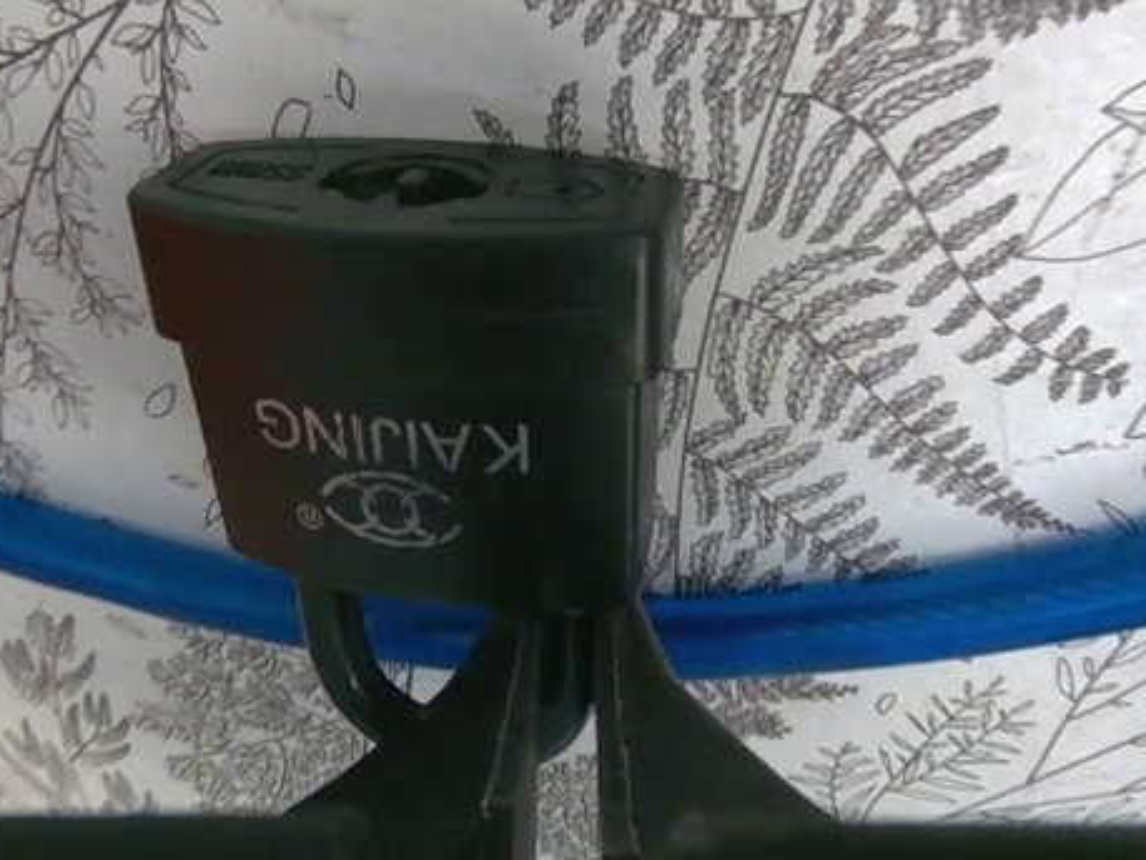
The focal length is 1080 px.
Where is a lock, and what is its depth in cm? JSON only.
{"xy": [417, 297], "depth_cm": 10.6}
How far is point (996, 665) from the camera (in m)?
0.158
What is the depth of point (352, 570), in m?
0.126
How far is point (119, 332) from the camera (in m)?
0.152
